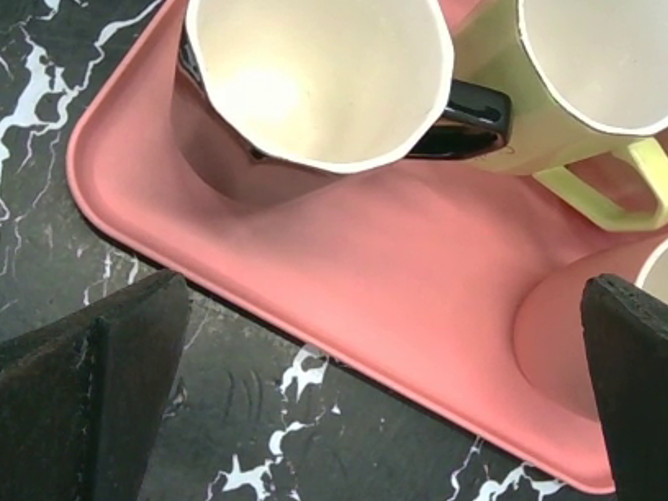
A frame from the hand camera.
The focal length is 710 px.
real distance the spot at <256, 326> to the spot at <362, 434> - 68 millimetres
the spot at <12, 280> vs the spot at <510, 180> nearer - the spot at <12, 280>
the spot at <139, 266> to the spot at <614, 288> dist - 219 millimetres
